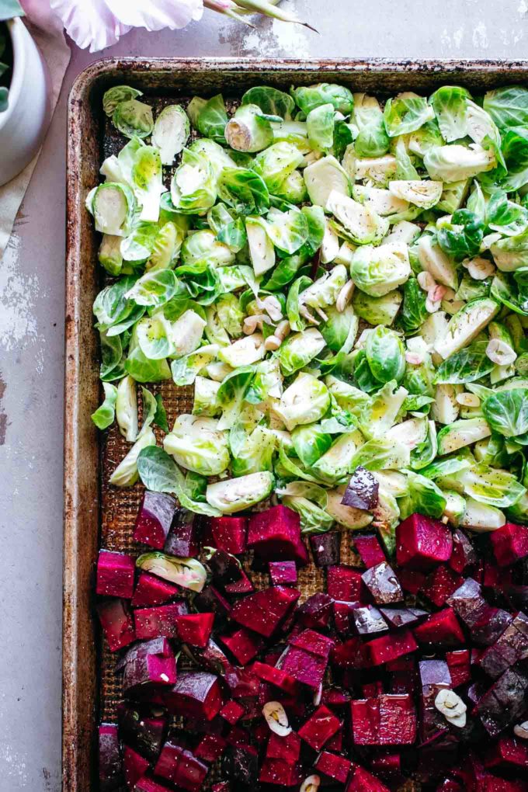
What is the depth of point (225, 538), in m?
0.846
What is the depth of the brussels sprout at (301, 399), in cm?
85.1
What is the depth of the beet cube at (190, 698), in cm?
83.4
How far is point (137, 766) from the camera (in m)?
0.839
